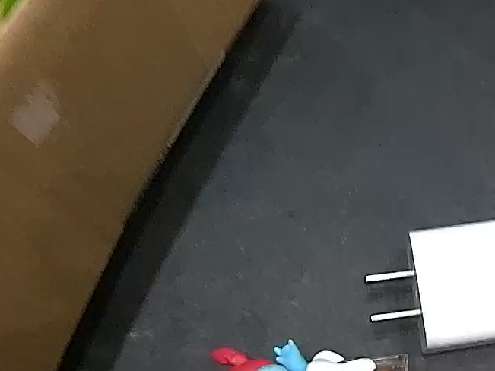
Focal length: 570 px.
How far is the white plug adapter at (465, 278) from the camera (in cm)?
17.4
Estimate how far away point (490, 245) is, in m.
0.17
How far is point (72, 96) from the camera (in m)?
0.13
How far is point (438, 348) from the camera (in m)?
0.17
